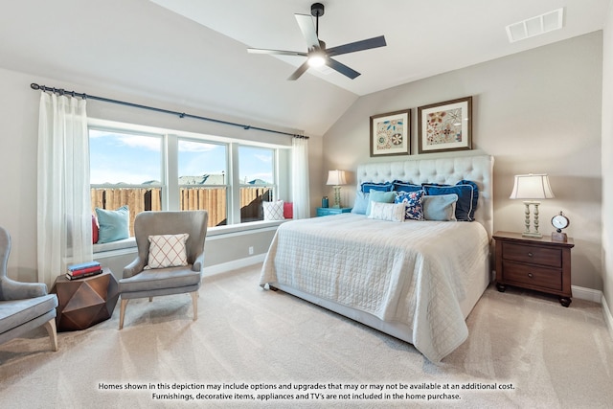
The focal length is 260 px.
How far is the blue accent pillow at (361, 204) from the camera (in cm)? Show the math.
Endpoints: (364, 192), (358, 214)
Real span ≈ 33.9 cm
Span in the image = √((364 - 358)² + (214 - 192)²) = 23 px
Depth = focal length × real span / span in the image = 260 × 33.9 / 23 = 383.2 cm
